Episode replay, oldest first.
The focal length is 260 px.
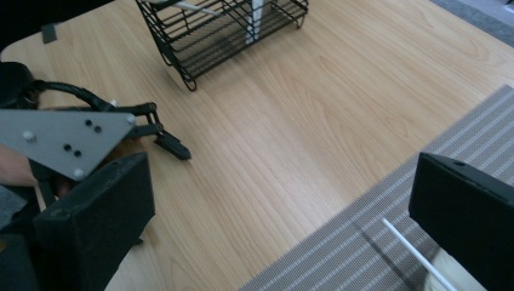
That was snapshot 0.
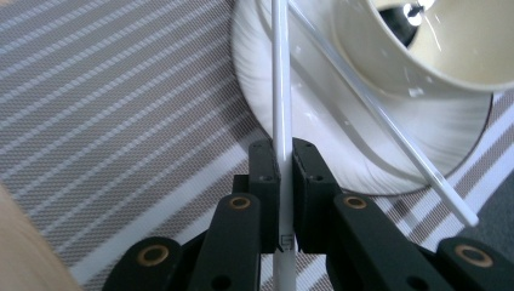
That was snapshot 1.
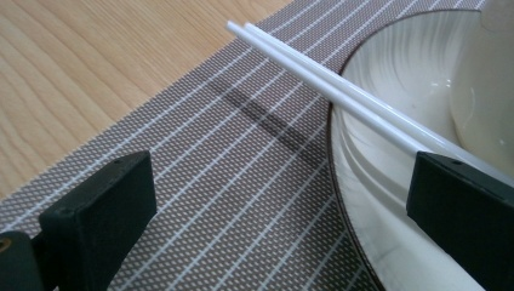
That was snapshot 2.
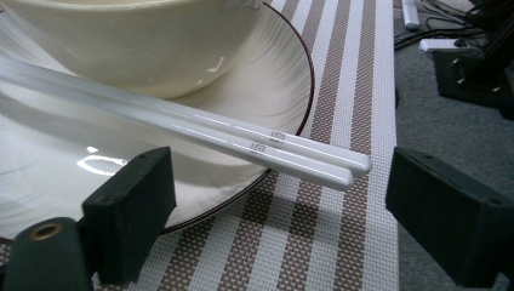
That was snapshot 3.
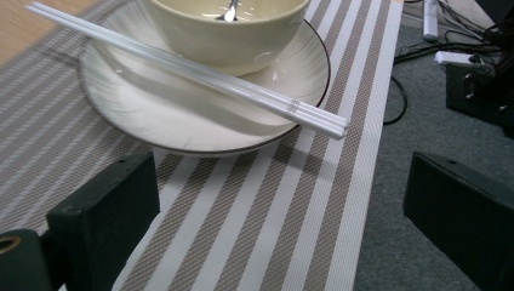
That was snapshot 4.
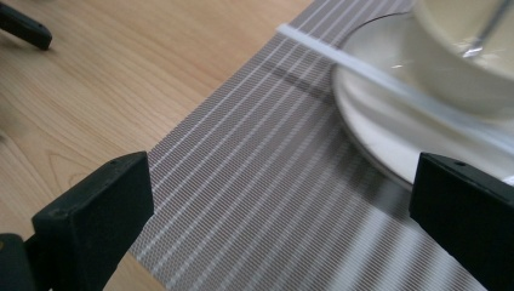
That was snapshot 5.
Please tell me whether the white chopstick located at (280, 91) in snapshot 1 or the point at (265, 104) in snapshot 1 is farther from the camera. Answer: That's the point at (265, 104) in snapshot 1.
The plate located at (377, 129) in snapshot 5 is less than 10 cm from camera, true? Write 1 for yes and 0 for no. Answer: 0
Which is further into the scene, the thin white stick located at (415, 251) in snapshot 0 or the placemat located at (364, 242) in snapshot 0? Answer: The placemat.
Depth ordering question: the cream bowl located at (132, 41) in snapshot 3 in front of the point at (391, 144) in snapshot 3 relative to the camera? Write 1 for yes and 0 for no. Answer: 1
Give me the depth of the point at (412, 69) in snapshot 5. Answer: Looks like 18.7 cm.
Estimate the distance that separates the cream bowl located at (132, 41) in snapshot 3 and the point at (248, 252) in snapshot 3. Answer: approx 9.5 cm
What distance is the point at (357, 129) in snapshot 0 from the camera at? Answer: 30.6 cm, roughly.
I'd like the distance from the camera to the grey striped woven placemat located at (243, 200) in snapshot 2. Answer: Roughly 11.6 cm.
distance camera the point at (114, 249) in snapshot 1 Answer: It's roughly 15.0 cm from the lens.
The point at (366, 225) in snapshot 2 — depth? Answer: It's 10.0 cm away.
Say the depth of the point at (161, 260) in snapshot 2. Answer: Depth: 10.3 cm.
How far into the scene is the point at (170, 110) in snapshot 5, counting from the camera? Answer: The depth is 21.5 cm.
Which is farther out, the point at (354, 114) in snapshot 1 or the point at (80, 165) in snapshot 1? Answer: The point at (354, 114) in snapshot 1 is the more distant one.
